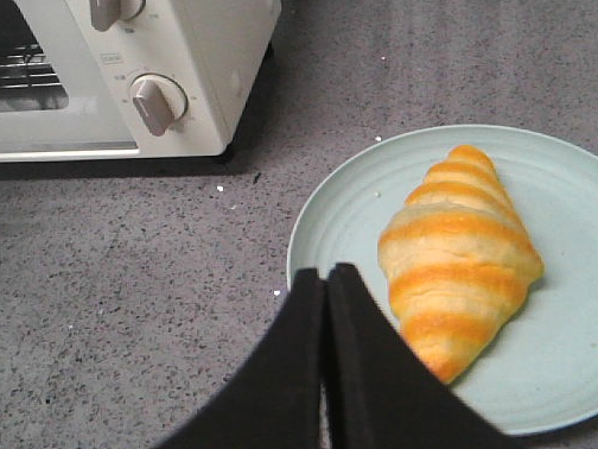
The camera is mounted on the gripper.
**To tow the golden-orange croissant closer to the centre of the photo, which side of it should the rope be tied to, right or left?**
left

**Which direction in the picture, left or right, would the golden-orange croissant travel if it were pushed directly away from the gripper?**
right

